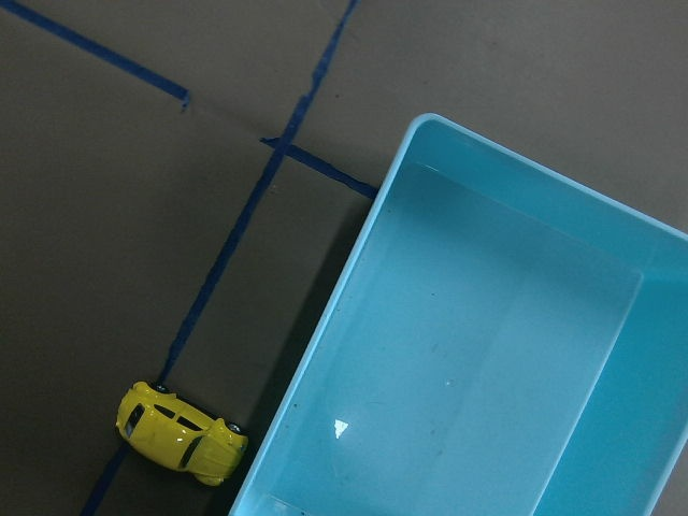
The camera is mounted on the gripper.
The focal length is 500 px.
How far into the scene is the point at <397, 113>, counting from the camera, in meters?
Somewhere near 0.414 m.

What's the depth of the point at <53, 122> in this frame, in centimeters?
I'd say 41.1 cm.

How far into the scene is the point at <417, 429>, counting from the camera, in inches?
Somewhere near 16.3 in.

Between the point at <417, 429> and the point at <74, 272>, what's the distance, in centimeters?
31.3 cm or so.

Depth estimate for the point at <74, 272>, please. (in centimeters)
Roughly 41.2 cm.

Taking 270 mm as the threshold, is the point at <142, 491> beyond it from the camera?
Yes

